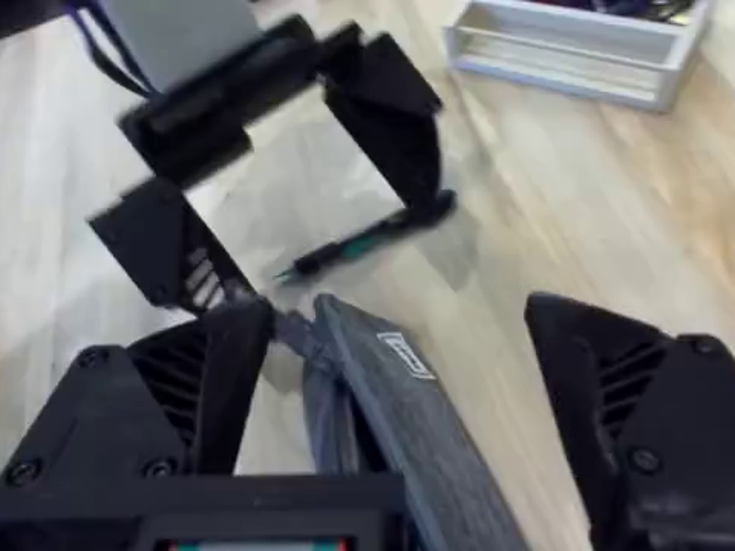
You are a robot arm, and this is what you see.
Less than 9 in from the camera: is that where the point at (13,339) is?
Nope.
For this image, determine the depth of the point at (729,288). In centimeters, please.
33.0 cm.
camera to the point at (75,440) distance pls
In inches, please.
4.7 in from the camera.
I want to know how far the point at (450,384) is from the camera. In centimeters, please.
Its depth is about 34.7 cm.
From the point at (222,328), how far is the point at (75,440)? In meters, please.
Roughly 0.053 m in a straight line.
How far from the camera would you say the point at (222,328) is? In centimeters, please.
The depth is 16.6 cm.
